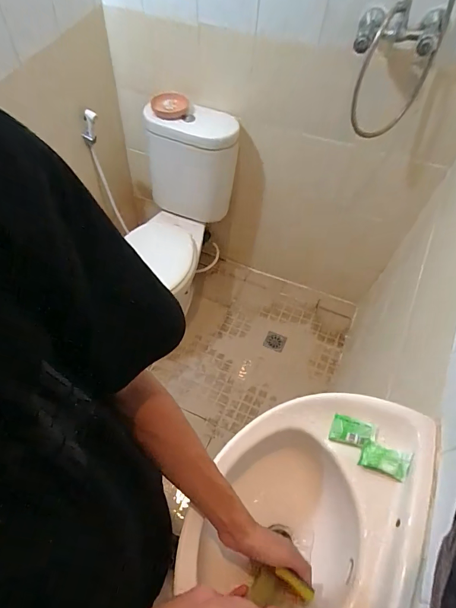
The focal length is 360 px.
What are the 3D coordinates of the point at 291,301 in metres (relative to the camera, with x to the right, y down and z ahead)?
(0.317, 0.016, 1.993)

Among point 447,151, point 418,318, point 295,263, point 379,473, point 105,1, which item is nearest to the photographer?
point 379,473

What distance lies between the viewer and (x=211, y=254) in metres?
2.00

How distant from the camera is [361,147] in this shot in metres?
1.44

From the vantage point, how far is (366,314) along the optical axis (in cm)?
206.5

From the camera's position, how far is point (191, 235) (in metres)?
1.71

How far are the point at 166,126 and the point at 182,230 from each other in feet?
1.40

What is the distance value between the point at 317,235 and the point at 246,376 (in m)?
0.80

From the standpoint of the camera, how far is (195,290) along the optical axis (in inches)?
77.08

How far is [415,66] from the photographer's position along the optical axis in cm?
129.4

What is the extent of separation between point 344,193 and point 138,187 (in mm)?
935

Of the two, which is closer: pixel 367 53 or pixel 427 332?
pixel 367 53

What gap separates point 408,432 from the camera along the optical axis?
0.57 meters

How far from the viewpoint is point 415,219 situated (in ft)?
5.50

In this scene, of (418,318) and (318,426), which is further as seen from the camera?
(418,318)

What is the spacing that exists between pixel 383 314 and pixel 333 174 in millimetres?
789

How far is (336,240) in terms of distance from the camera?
194.0 cm

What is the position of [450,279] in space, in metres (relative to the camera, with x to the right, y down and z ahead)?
(0.944, -0.075, 1.730)

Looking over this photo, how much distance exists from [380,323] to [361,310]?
12.0cm

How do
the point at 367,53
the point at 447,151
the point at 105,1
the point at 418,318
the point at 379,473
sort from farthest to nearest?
the point at 418,318 → the point at 105,1 → the point at 447,151 → the point at 367,53 → the point at 379,473

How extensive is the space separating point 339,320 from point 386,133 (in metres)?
0.87

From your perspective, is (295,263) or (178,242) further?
(295,263)

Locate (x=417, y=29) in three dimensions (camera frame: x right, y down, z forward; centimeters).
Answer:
(47.6, -68.6, 114.9)
